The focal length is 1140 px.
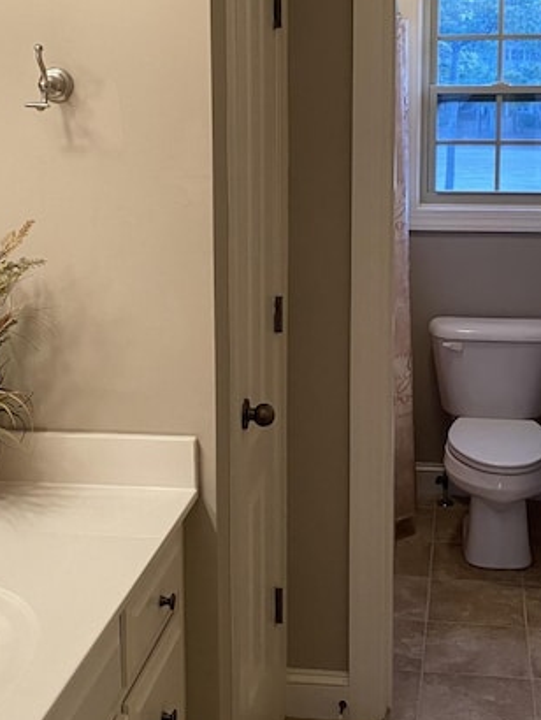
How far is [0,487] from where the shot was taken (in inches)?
89.7

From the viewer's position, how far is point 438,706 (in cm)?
316

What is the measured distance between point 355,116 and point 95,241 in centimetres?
87

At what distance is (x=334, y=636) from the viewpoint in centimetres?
308

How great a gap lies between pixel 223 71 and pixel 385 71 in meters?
0.72

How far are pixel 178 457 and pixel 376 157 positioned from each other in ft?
3.21

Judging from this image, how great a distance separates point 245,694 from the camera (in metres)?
2.62

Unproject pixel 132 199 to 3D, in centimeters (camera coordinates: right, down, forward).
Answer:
(-26, -30, 213)

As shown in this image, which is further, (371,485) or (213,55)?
(371,485)

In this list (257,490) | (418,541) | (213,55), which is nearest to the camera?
(213,55)

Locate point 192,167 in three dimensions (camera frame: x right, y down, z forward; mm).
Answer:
(-144, -354, 2084)

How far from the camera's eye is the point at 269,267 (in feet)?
8.81

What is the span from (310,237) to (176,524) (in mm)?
991

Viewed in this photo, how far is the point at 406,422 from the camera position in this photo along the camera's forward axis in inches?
168

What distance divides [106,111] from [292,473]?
4.01ft

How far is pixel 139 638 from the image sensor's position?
76.3 inches

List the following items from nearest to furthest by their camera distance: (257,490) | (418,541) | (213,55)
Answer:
(213,55) → (257,490) → (418,541)

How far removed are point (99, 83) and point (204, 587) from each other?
98 centimetres

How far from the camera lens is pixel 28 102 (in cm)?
212

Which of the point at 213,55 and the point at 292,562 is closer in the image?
the point at 213,55

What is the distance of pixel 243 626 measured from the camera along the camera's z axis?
8.45 ft

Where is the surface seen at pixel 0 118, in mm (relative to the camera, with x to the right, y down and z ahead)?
(-510, -457, 2141)

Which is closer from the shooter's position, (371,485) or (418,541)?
(371,485)
